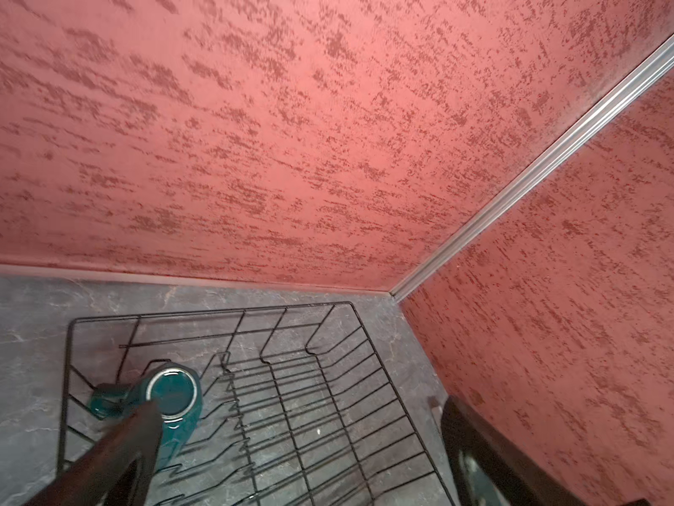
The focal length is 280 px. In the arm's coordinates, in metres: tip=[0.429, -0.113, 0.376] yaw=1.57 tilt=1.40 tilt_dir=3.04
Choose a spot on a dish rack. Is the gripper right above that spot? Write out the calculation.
Dish rack: at (284, 420)
Spot straight below the gripper: below the picture
Offset right in the picture ≈ 0.180 m
Offset up in the picture ≈ 0.163 m
Picture right, in the arm's axes = (cos(yaw), sin(yaw)) = (cos(1.57), sin(1.57)) = (0.001, 1.000)
Picture up, in the arm's axes = (-sin(yaw), cos(yaw)) = (-1.000, 0.001)
Move = offset right · picture right + offset up · picture up = 0.180 · (0.001, 1.000) + 0.163 · (-1.000, 0.001) = (-0.163, 0.180) m
New position = tip + move = (0.429, -0.113) + (-0.163, 0.180) = (0.266, 0.067) m
Length of the move = √((-0.163)² + 0.180²) = 0.243 m
Lined up (within 0.02 m)? 0.243 ≥ 0.02, so no
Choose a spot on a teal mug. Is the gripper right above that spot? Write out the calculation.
Teal mug: at (173, 393)
Spot straight below the gripper: below the picture
Offset right in the picture ≈ -0.018 m
Offset up in the picture ≈ 0.096 m
Picture right, in the arm's axes = (cos(yaw), sin(yaw)) = (cos(1.57), sin(1.57)) = (0.001, 1.000)
Picture up, in the arm's axes = (-sin(yaw), cos(yaw)) = (-1.000, 0.001)
Move = offset right · picture right + offset up · picture up = -0.018 · (0.001, 1.000) + 0.096 · (-1.000, 0.001) = (-0.096, -0.018) m
New position = tip + move = (0.429, -0.113) + (-0.096, -0.018) = (0.333, -0.131) m
Length of the move = √((-0.096)² + (-0.018)²) = 0.098 m
Lined up (within 0.02 m)? 0.098 ≥ 0.02, so no
